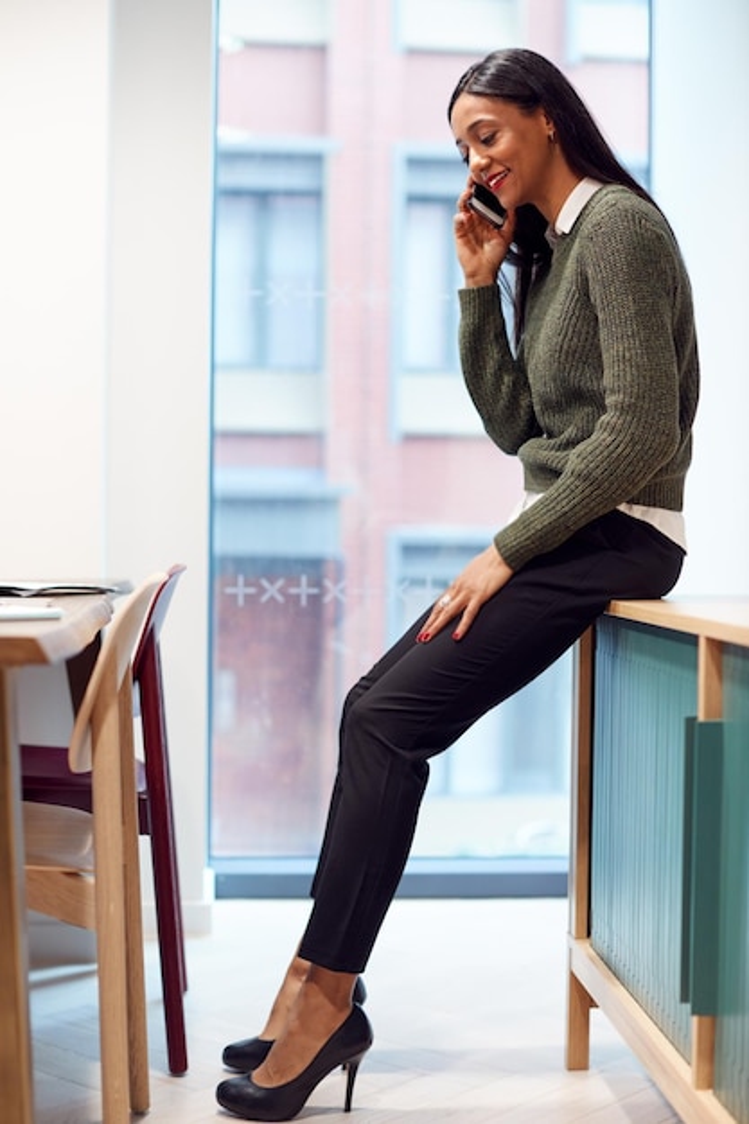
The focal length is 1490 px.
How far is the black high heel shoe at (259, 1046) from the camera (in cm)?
227.7
